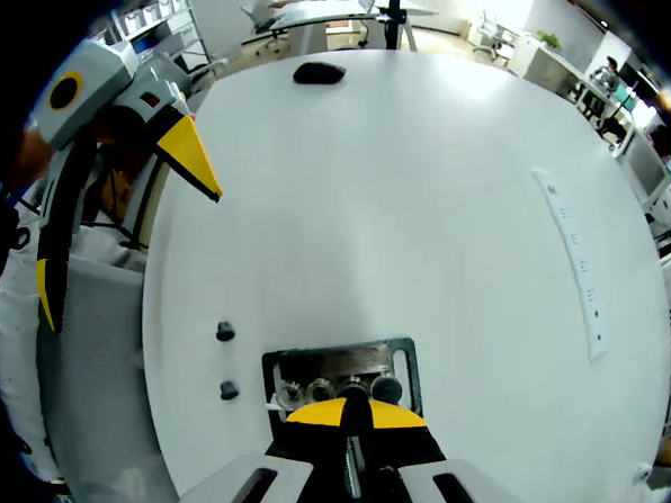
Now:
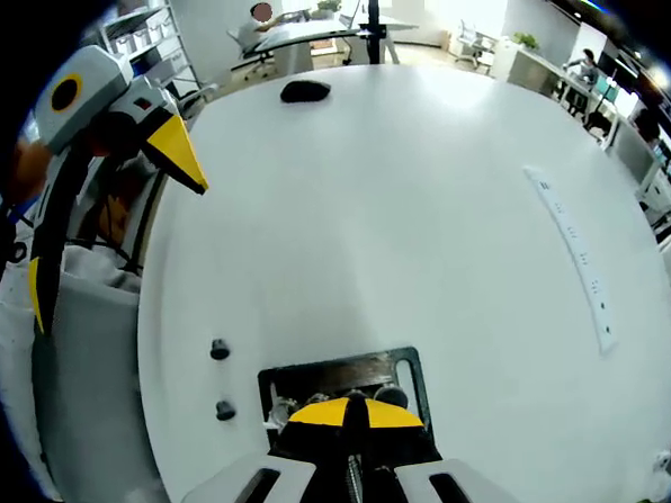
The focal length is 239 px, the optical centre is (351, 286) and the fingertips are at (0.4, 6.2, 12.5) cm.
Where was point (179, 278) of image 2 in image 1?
[184, 260]
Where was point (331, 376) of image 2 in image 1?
[332, 362]
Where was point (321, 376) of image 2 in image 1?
[322, 362]
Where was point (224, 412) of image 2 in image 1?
[228, 392]
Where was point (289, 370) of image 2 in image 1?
[292, 355]
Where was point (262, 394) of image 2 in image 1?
[266, 376]
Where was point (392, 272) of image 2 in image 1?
[394, 266]
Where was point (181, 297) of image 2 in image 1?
[187, 279]
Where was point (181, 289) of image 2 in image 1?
[187, 272]
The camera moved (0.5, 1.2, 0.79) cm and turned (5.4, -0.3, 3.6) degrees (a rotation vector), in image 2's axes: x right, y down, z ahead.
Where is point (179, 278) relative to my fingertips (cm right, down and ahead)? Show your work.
In image 1: (184, 260)
Lens distortion: too large to triangulate
Depth by eye ≈ 22.4 cm
Right of the camera ≈ -19.8 cm
Down from the camera ≈ -1.0 cm
Offset = (right, down, depth) - fingertips = (-19.8, -1.0, 22.4) - (0.4, 6.2, 12.5) = (-20.2, -7.2, 9.9) cm
Is that point where the fingertips would close? no
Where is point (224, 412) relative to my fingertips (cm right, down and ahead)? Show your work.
In image 1: (228, 392)
Lens distortion: too large to triangulate
Depth by eye ≈ 16.7 cm
Right of the camera ≈ -11.1 cm
Down from the camera ≈ 11.0 cm
Offset = (right, down, depth) - fingertips = (-11.1, 11.0, 16.7) - (0.4, 6.2, 12.5) = (-11.5, 4.8, 4.2) cm
Is that point where the fingertips would close? no
